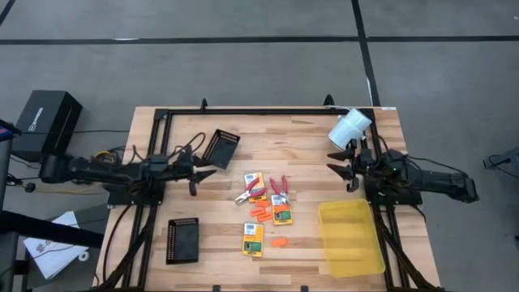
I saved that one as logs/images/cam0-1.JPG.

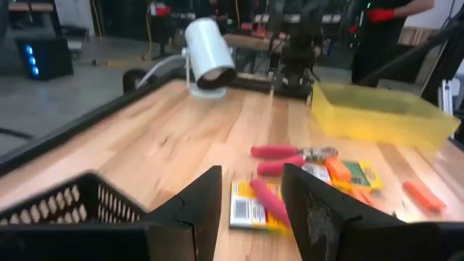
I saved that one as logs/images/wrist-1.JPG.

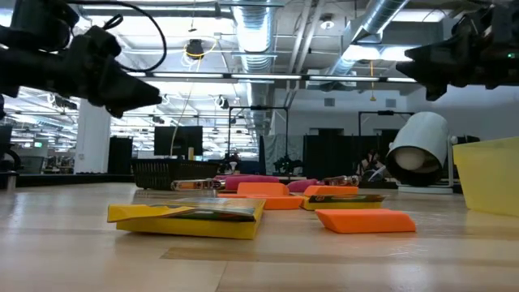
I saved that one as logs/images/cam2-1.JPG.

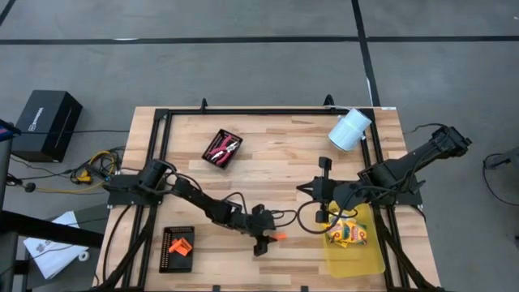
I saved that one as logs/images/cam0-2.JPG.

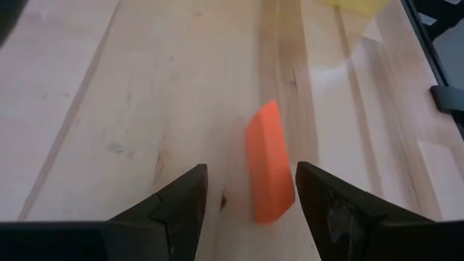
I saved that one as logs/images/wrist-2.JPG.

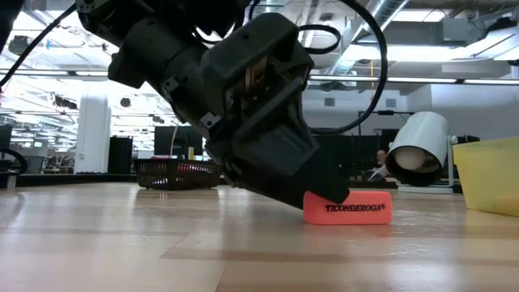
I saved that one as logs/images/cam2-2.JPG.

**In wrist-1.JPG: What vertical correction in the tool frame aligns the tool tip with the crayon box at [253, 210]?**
down by 12.9 cm

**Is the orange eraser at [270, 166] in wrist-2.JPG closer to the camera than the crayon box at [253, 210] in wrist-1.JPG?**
yes

